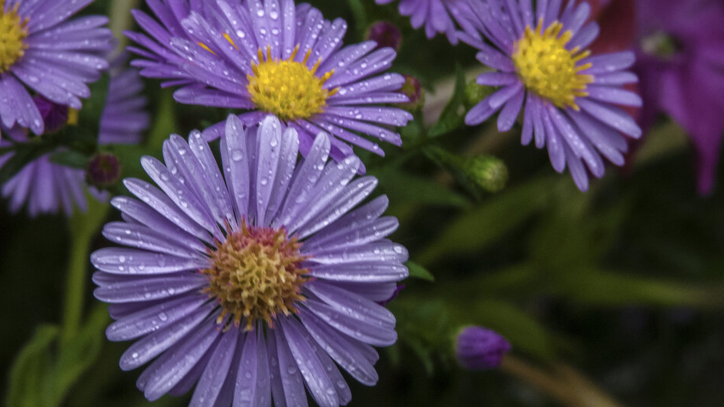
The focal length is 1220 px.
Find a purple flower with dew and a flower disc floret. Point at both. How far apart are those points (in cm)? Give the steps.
Purple flower with dew: at (249, 276), depth ≈ 13.0 cm
Flower disc floret: at (256, 275), depth ≈ 13.0 cm
Offset across the image ≈ 0.1 cm
Depth offset = 13.0 - 13.0 = 0.0 cm
Distance = √(offset across the image² + depth offset²) = √(0.1² + 0.0²) = 0.1 cm
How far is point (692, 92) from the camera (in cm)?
18.6
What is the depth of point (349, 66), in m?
0.14
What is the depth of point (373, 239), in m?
0.13
